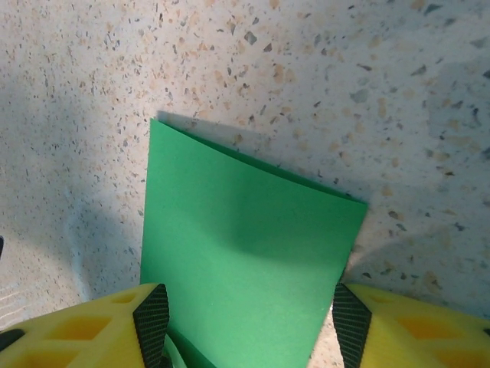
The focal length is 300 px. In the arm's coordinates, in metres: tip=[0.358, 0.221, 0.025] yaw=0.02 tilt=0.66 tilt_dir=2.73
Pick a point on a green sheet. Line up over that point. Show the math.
Green sheet: at (247, 244)
Going straight down, the gripper lands at: (276, 277)
Error right in the image ≈ -0.013 m
Error up in the image ≈ 0.009 m
Image right, in the arm's axes = (cos(yaw), sin(yaw)) = (cos(0.02), sin(0.02)) = (1.000, 0.020)
Image up, in the arm's axes = (-sin(yaw), cos(yaw)) = (-0.020, 1.000)
Move = error right × image right + error up × image up = -0.013 × (1.000, 0.020) + 0.009 × (-0.020, 1.000) = (-0.013, 0.009) m
Target = tip + move = (0.358, 0.221) + (-0.013, 0.009) = (0.345, 0.230) m
Length of the move = √((-0.013)² + 0.009²) = 0.016 m
Lined up before moving (within 0.02 m)? 0.016 < 0.02, so yes
